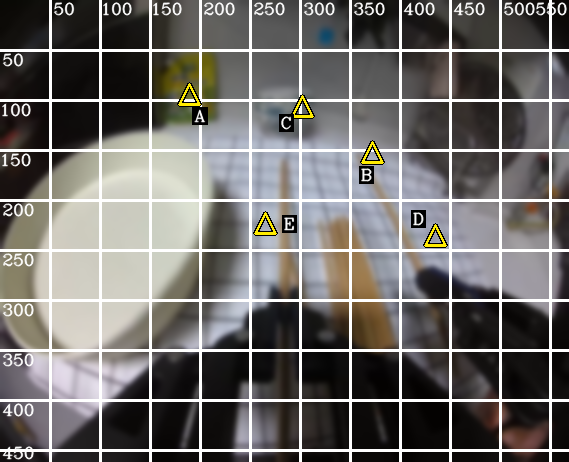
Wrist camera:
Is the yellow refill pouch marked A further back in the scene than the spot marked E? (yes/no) yes
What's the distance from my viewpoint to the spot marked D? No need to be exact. Its depth is about 31 cm.
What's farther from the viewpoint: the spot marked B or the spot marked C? the spot marked B
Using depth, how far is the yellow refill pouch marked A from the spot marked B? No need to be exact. Just about 46 cm.
